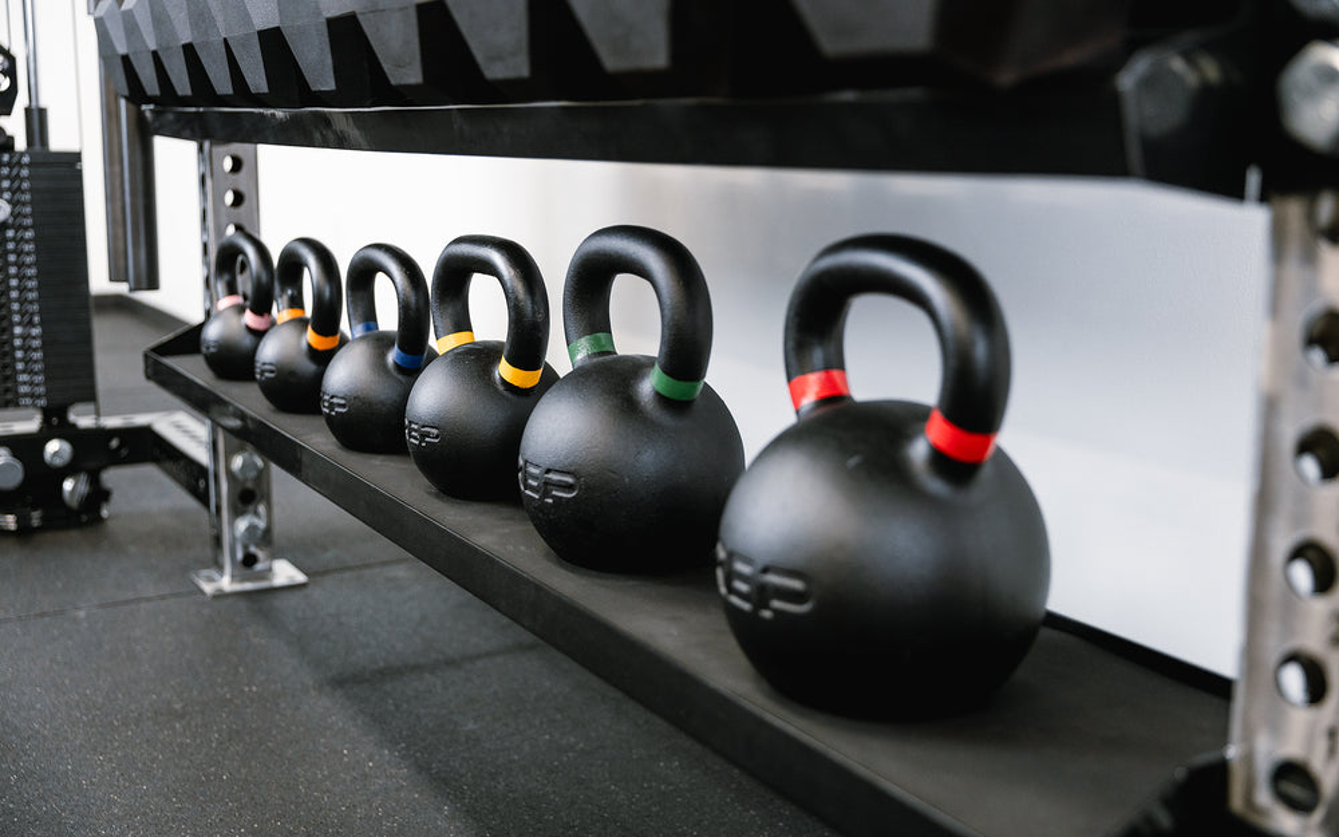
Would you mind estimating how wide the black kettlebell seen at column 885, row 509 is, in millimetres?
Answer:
182mm or so.
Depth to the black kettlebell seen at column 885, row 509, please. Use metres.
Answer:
Close to 1.068m.
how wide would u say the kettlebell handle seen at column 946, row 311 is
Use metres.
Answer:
The kettlebell handle seen at column 946, row 311: about 0.136m.
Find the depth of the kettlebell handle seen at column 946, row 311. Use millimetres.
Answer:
Looks like 1052mm.
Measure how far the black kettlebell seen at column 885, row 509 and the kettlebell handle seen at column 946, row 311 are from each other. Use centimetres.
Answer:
Roughly 11.8cm.
